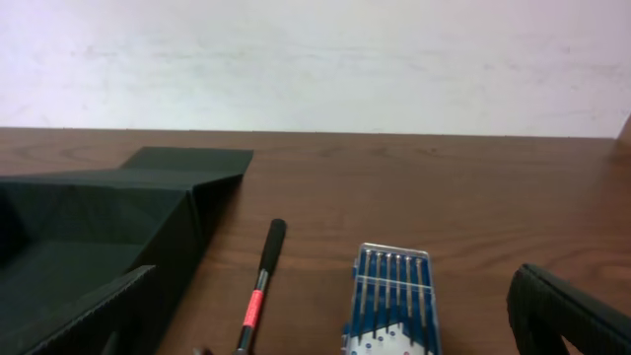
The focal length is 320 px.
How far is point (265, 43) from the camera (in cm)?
55.3
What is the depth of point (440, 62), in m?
0.551
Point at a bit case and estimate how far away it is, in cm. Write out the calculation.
Position in the image: (392, 330)
Edges: (352, 299), (434, 299)
Size in pixels = 434 - 352 = 82 px
True size ≈ 7.3 cm
Depth = focal length · true size / size in pixels = 320 · 7.3 / 82 = 28.5 cm
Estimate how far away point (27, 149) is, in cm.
55.3
